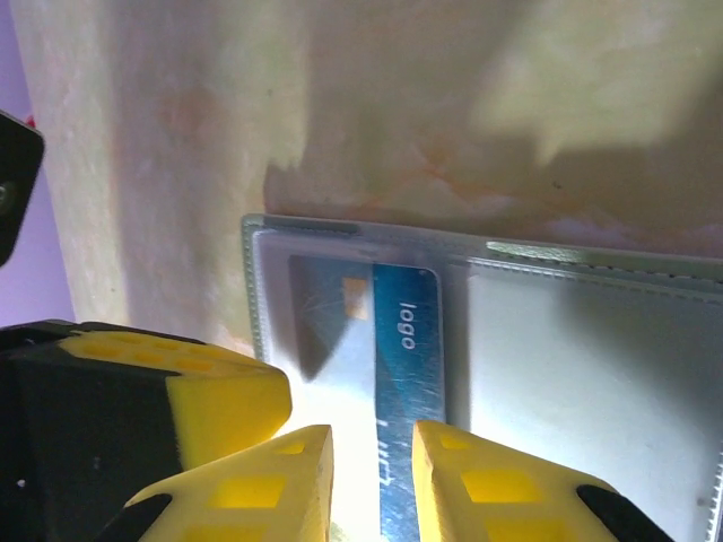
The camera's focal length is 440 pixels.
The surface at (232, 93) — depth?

about 163mm

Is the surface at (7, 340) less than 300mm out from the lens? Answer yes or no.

yes

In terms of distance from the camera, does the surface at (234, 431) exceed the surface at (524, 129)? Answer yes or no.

yes

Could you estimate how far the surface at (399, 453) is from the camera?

about 120mm

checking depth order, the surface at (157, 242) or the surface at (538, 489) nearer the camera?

the surface at (538, 489)

